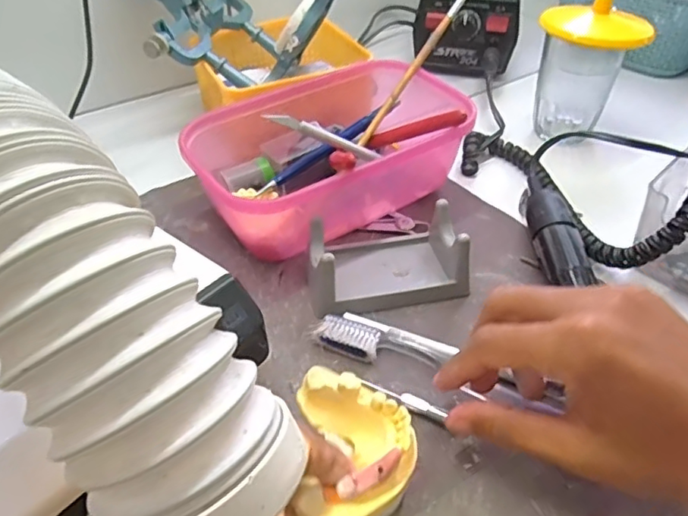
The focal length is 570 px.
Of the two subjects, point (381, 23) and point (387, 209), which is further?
point (381, 23)

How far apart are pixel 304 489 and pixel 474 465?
9.2 centimetres

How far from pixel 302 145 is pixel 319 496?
264 mm

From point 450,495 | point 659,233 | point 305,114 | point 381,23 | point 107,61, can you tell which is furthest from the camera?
point 381,23

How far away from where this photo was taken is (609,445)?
222 millimetres

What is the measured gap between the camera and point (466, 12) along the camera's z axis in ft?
1.820

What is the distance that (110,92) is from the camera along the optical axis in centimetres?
57.6

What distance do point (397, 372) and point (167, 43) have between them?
312 millimetres

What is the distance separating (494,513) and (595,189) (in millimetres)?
302

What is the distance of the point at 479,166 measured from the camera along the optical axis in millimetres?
476

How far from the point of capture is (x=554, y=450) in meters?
0.235

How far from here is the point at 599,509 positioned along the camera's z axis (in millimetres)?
258

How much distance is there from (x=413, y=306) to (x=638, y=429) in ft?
0.505

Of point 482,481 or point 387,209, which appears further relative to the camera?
point 387,209

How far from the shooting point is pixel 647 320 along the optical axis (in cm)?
22.4

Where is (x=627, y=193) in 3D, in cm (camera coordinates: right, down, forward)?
(21.6, -4.9, 43.9)

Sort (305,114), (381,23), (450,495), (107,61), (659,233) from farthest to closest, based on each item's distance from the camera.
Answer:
1. (381,23)
2. (107,61)
3. (305,114)
4. (659,233)
5. (450,495)

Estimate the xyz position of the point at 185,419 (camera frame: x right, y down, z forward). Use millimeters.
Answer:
(-40, 41, 144)

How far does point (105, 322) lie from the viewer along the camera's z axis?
0.451 feet

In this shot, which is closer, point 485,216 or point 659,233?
point 659,233

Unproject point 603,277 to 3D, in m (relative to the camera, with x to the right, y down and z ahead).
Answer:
(0.168, 0.013, 0.372)

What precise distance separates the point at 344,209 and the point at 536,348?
175 millimetres

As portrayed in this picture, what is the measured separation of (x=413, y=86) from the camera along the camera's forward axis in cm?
44.3
